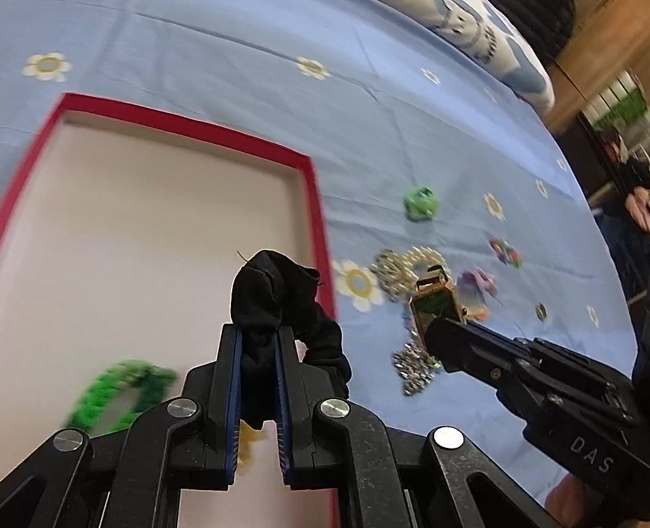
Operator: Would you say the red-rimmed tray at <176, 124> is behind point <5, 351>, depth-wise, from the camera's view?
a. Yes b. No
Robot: a
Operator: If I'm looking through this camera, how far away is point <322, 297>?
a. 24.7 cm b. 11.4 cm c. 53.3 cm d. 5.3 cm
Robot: a
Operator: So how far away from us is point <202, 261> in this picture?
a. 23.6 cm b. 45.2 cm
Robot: a
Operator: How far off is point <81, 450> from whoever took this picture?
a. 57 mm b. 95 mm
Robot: a
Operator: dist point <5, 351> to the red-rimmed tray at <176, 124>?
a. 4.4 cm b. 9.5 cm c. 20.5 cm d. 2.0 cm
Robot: c
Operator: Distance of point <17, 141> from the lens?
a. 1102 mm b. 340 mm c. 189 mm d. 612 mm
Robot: c
